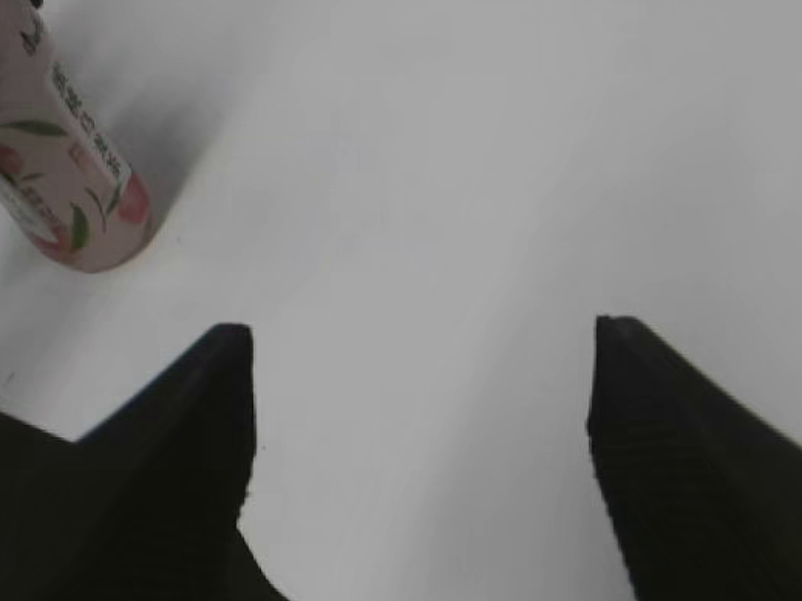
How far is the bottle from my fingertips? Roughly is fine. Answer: about 272mm
